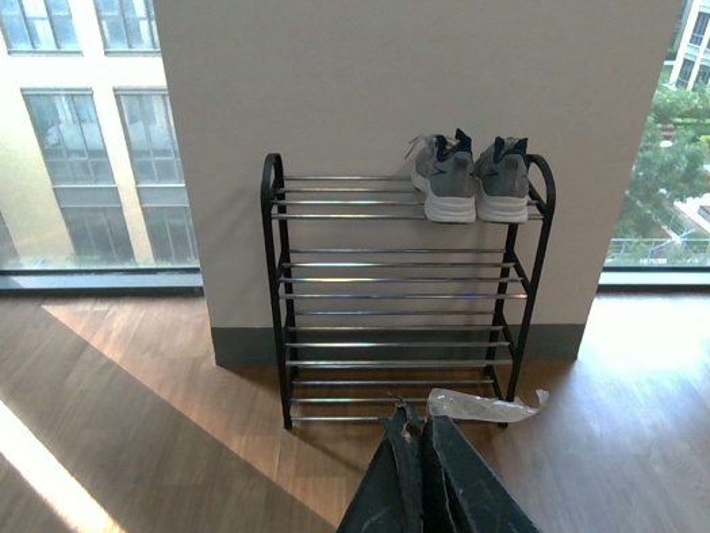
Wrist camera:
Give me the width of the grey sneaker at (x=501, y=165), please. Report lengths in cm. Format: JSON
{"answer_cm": 7.3}
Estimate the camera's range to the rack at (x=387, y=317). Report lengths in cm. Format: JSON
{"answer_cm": 123.9}
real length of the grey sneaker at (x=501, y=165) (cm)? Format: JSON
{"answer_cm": 12.5}
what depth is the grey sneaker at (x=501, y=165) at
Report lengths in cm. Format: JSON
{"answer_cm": 80.8}
